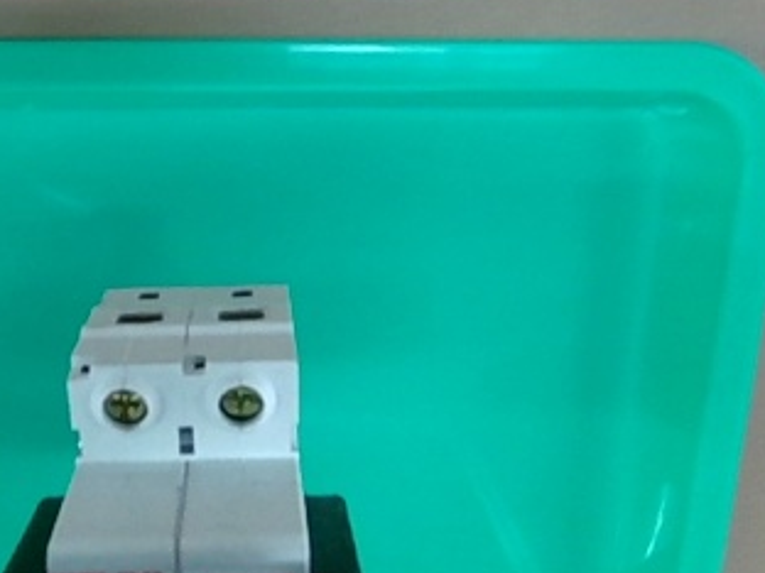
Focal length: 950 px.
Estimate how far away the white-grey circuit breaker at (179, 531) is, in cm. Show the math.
Real size: about 3.6 cm
Edge pixels: (52, 531), (307, 531)
Size in the image = 307 - 52 = 255 px
Distance from the camera = focal length * real size / size in the image = 950 * 3.6 / 255 = 13.4 cm
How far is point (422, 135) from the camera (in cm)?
29.7
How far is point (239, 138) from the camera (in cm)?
29.4
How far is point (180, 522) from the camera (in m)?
0.134
